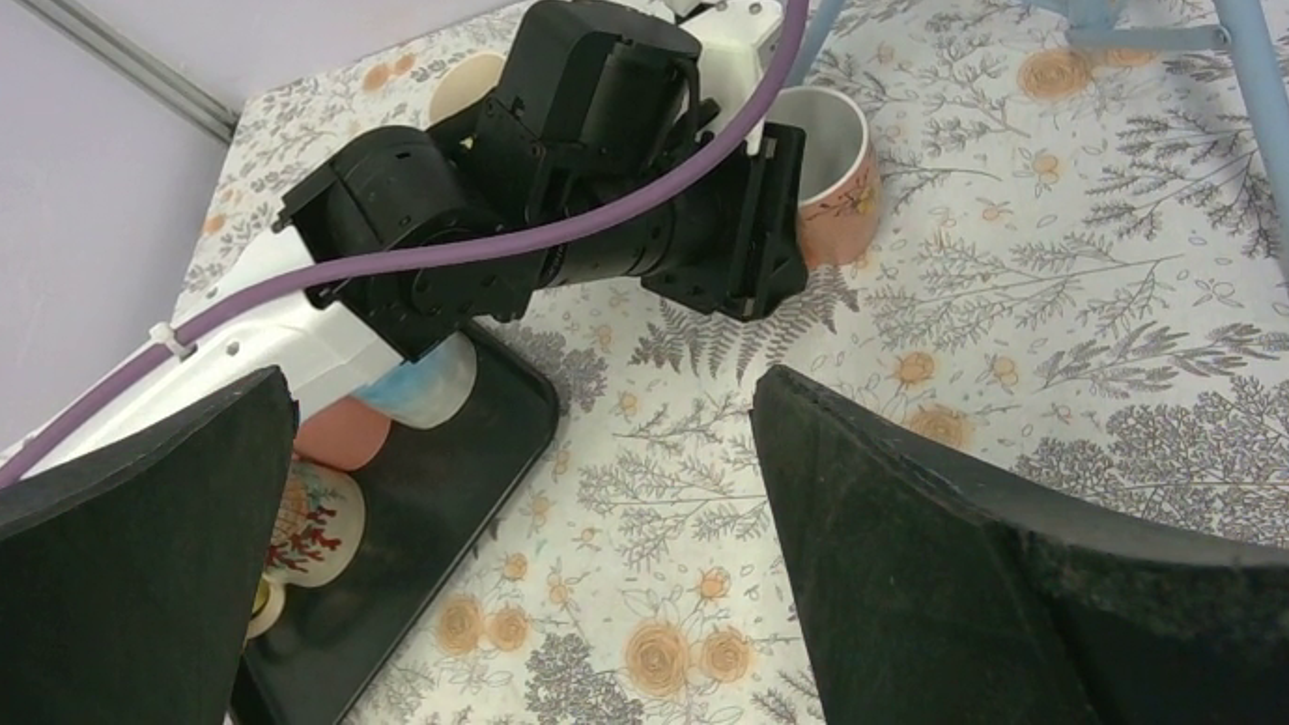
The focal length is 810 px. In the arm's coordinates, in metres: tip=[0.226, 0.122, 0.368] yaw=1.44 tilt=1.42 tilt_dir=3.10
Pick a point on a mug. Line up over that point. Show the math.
Mug: pixel (839, 187)
Spot straight below the gripper: (895, 619)
Error right in the image ≈ 0.034 m (measured in the arm's xy plane; from this camera angle, the point appears left of the landing spot)
Error up in the image ≈ 0.202 m
Image right, in the arm's axes = (cos(yaw), sin(yaw)) = (cos(1.44), sin(1.44)) = (0.130, 0.991)
Image up, in the arm's axes = (-sin(yaw), cos(yaw)) = (-0.991, 0.130)
Move = error right * image right + error up * image up = 0.034 * (0.130, 0.991) + 0.202 * (-0.991, 0.130) = (-0.196, 0.060) m
New position = tip + move = (0.226, 0.122) + (-0.196, 0.060) = (0.030, 0.182) m
Distance to move = sqrt((-0.196)^2 + 0.060^2) = 0.205 m
Lined up already (within 0.02 m)? 0.205 >= 0.02, so no
